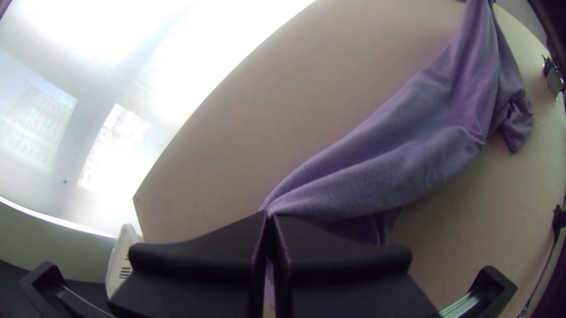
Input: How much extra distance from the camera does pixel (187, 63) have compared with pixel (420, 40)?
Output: 236 mm.
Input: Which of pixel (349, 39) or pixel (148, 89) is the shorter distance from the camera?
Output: Pixel (349, 39).
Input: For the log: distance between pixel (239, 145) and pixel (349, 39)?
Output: 297 mm.
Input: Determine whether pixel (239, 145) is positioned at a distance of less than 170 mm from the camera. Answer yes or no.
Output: No.
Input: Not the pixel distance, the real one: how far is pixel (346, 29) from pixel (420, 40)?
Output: 156 mm.
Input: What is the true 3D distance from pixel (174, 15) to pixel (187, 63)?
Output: 149 mm.
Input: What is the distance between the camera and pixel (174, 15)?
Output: 373 mm.
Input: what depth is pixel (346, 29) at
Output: 331 mm.
